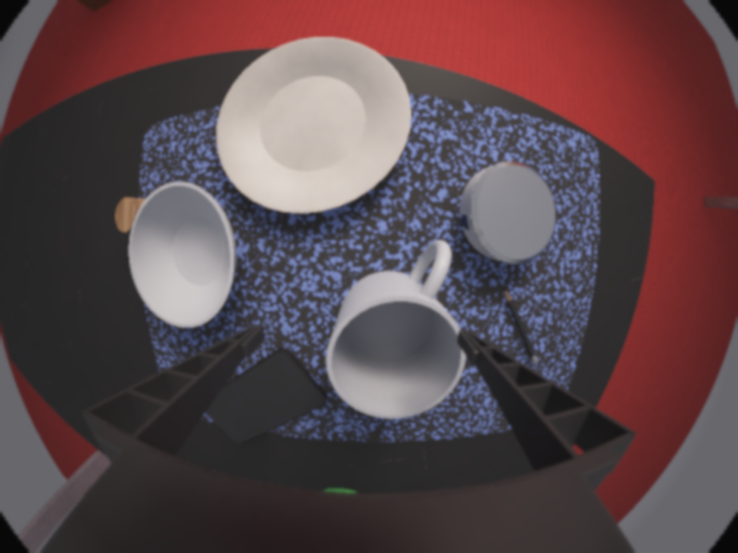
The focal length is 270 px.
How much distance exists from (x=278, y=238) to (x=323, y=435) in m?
0.218

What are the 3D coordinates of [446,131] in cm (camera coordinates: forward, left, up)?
(21.2, -6.9, 12.9)

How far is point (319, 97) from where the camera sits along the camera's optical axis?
203 mm

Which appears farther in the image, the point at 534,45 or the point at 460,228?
the point at 534,45

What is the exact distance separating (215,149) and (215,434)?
338 millimetres

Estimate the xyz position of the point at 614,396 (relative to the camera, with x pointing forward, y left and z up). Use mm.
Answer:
(975, -1382, -677)

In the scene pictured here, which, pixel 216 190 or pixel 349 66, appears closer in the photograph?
pixel 349 66

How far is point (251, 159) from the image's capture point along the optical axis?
206 millimetres

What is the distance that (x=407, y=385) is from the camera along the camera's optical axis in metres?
0.199

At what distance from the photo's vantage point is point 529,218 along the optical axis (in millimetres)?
192

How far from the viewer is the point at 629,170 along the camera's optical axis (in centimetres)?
21.4

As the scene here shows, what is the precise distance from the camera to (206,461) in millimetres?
286

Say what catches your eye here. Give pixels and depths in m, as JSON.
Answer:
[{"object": "mug", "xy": [397, 342], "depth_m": 0.242}, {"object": "bowl", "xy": [182, 254], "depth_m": 0.227}, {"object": "can", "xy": [508, 212], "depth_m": 0.191}, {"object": "pencil", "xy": [521, 327], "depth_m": 0.238}, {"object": "plate", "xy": [313, 124], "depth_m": 0.207}, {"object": "cylinder", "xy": [127, 213], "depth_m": 0.186}]

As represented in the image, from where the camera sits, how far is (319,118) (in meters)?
0.206

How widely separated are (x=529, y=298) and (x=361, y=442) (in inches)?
9.52

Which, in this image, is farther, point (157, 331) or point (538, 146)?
point (157, 331)

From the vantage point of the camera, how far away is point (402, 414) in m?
0.165

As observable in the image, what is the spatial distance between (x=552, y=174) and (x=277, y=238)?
27.5 cm
